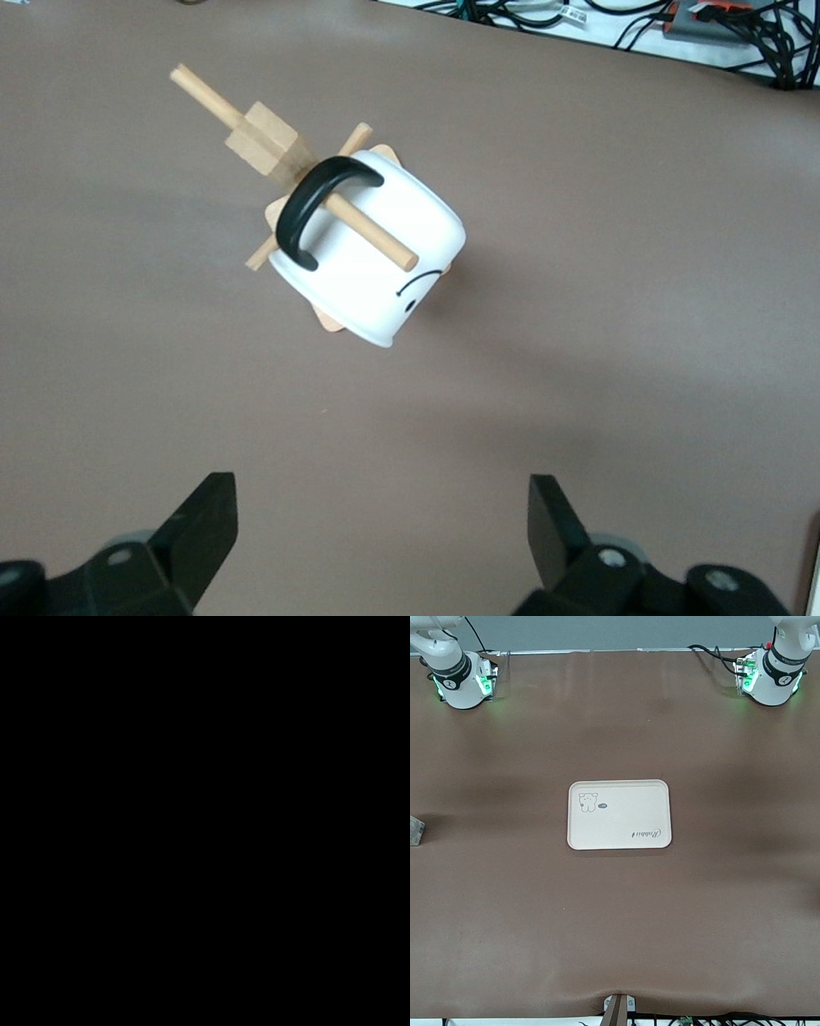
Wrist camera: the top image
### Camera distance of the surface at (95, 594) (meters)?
0.094 meters from the camera.

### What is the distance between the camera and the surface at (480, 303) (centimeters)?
I'd say 56.4 centimeters.

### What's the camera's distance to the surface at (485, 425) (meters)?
It's 0.564 meters away.

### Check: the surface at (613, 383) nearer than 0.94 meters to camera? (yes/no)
yes

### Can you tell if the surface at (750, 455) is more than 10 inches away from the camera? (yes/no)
yes

